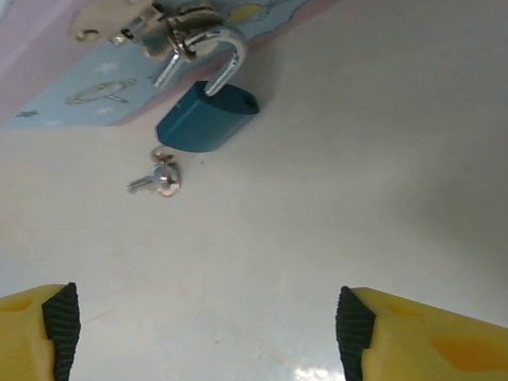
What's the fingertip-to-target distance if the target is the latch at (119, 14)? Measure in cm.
6.7 cm

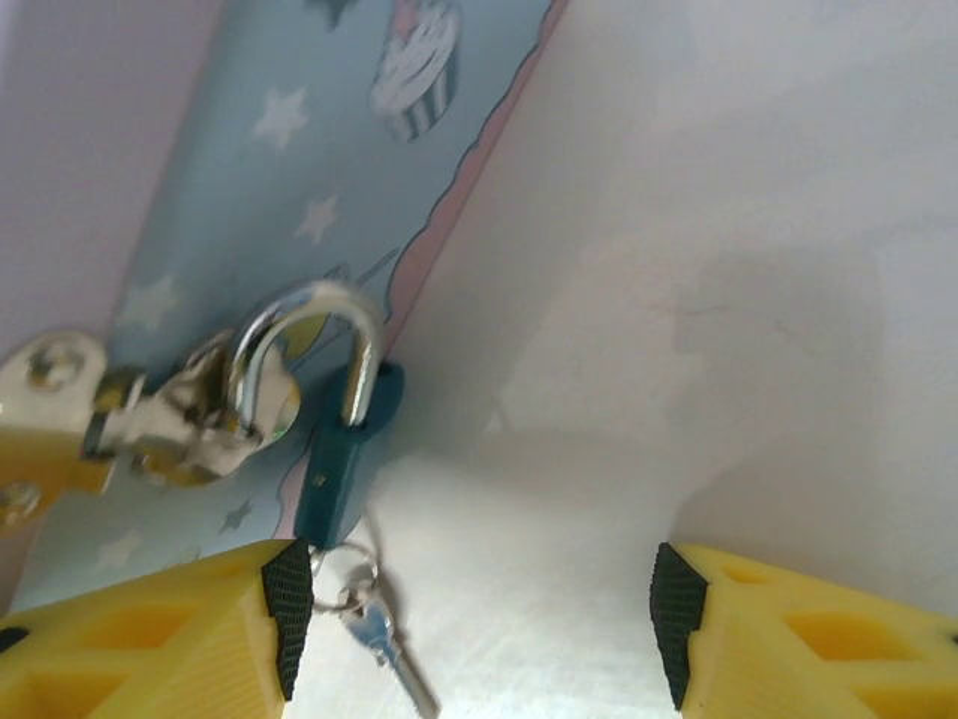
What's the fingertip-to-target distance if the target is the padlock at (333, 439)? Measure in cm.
3.3 cm

